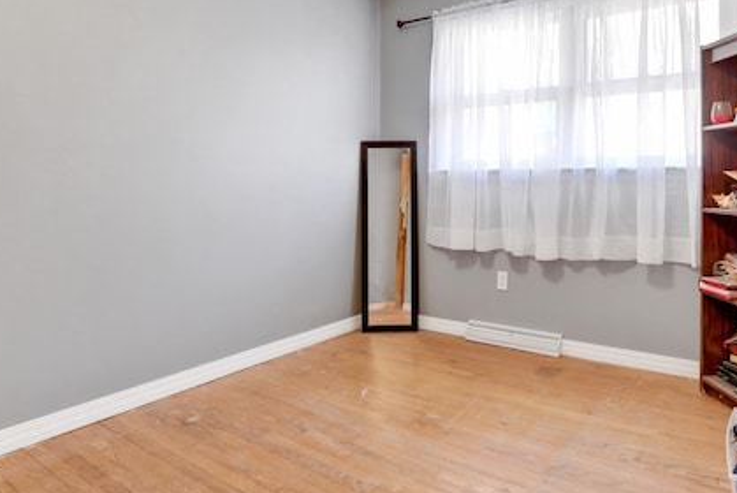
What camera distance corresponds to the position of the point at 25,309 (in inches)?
84.7

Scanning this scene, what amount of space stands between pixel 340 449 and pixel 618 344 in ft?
5.82

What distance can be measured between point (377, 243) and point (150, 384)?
174 centimetres

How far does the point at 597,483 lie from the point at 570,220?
1568 millimetres

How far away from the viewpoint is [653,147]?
2.65 metres

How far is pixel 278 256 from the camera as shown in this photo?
3.18 meters

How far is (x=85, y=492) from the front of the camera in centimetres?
186

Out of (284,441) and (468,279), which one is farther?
(468,279)

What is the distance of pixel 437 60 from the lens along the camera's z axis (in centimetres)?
340

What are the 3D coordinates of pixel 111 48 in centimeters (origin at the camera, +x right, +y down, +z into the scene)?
(-115, -89, 230)

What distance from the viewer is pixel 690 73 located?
250cm

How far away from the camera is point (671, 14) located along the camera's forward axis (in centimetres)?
253

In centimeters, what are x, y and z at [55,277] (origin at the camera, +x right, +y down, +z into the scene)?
(-129, 12, 223)

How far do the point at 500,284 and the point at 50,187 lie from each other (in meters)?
2.52

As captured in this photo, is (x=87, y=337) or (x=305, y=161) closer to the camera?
(x=87, y=337)

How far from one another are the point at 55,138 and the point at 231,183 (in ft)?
2.92

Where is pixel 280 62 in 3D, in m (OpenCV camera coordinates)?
(-0.53, -1.12, 3.07)

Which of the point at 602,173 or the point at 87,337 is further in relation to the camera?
the point at 602,173

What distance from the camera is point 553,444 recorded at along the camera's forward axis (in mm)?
2085

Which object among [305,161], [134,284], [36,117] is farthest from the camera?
[305,161]

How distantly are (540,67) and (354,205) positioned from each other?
1.56 meters

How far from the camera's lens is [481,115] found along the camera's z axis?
3245 mm

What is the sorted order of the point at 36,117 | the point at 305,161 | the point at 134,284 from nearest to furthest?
1. the point at 36,117
2. the point at 134,284
3. the point at 305,161
